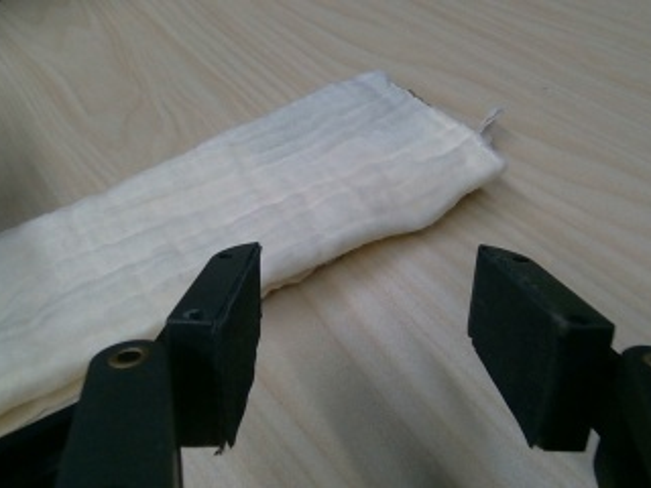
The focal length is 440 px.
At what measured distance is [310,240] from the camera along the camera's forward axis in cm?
15.0

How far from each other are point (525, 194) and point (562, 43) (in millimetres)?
96

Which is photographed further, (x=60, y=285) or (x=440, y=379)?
(x=60, y=285)

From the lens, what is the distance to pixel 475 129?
0.179 m

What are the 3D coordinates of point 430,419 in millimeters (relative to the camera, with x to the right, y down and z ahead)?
(28, 47, 118)

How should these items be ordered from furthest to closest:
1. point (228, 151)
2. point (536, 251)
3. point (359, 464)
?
point (228, 151) → point (536, 251) → point (359, 464)

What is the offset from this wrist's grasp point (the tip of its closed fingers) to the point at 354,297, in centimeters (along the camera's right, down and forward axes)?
(0.1, 1.1, 2.9)

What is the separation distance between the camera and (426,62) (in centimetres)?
20.6

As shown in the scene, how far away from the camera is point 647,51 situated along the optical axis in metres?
0.195

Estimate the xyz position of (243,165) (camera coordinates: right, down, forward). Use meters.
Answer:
(-0.033, -0.031, 0.176)

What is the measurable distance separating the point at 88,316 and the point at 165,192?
5.6 centimetres

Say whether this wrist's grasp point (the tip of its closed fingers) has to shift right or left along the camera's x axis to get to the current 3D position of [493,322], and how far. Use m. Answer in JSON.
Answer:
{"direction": "right", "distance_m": 0.025}

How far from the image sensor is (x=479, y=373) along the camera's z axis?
0.124 m

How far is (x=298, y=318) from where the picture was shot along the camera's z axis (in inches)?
5.48

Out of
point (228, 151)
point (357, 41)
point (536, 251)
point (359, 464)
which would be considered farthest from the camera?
point (357, 41)

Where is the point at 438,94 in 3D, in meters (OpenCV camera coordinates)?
(0.049, -0.065, 0.192)

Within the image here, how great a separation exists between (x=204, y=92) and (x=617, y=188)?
0.582 feet

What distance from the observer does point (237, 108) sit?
0.659ft

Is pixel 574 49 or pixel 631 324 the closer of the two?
pixel 631 324

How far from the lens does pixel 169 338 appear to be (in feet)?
0.219

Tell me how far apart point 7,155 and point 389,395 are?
199 millimetres

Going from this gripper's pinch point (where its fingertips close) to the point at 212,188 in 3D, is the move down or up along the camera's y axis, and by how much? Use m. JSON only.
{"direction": "up", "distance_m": 0.029}

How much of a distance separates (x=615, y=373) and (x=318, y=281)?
0.093 m

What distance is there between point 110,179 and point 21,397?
0.292ft

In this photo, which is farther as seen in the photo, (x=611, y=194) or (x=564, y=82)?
(x=564, y=82)

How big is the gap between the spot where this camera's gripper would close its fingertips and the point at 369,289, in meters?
0.032

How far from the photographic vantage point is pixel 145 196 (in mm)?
175
